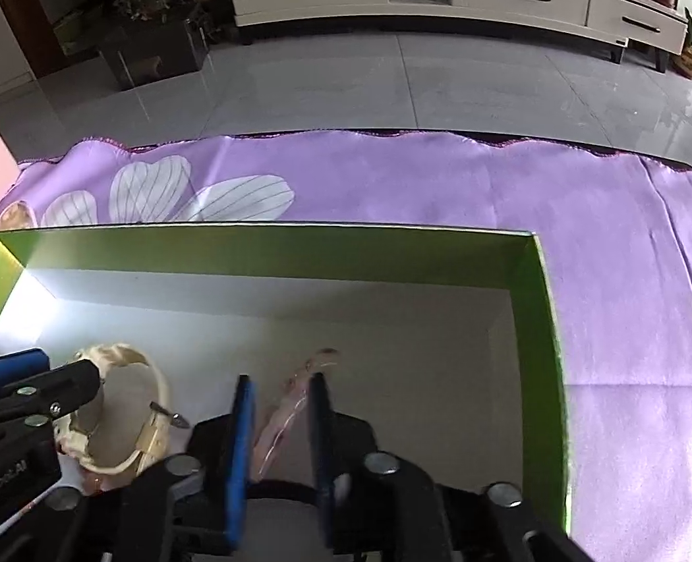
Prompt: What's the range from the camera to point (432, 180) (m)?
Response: 0.266 metres.

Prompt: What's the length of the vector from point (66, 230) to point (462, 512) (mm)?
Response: 194 millimetres.

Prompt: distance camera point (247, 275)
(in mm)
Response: 177 millimetres.

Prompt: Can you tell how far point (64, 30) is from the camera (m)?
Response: 1.827 metres.

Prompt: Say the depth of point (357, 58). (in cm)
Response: 128.6 centimetres.

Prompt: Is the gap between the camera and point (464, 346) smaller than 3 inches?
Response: No.

